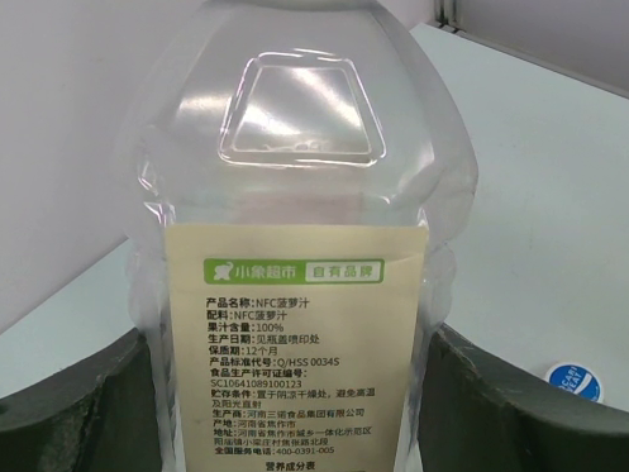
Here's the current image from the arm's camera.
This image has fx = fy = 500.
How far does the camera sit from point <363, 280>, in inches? 4.2
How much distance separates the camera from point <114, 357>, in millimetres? 102
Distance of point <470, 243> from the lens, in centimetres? 56.0
